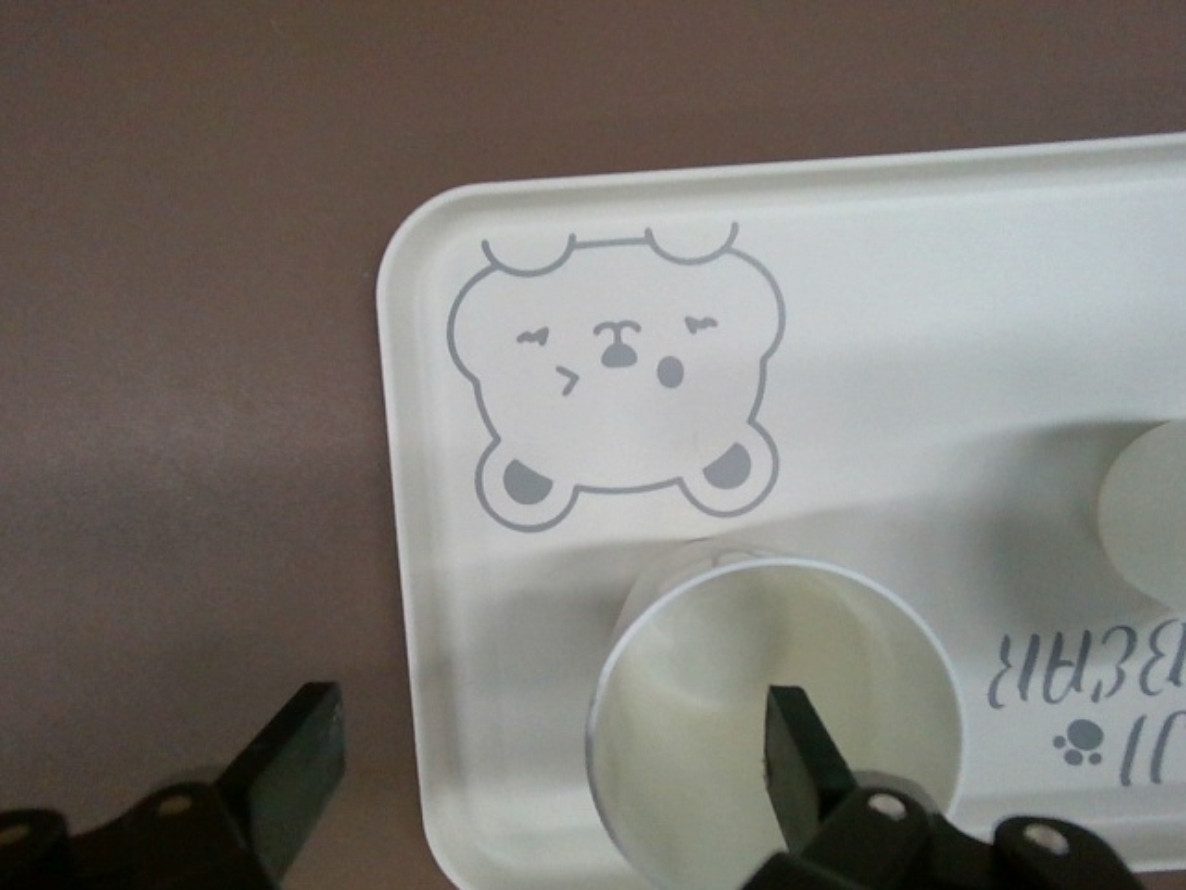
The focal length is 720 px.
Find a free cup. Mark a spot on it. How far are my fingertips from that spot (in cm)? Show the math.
Where the fingertips would meet: at (553, 724), depth ≈ 16.4 cm
Free cup: at (1153, 510), depth ≈ 19.6 cm
Ahead = object depth − fingertip depth = 19.6 − 16.4 = 3.2 cm
Right of the fingertips ≈ 16.3 cm
Down from the fingertips ≈ -4.6 cm
Straight-line distance = √(ahead² + right² + down²) = √(3.2² + 16.3² + (-4.6)²) = 17.2 cm
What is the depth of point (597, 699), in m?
0.16
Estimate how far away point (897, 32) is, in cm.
22.0
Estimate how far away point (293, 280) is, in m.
0.22
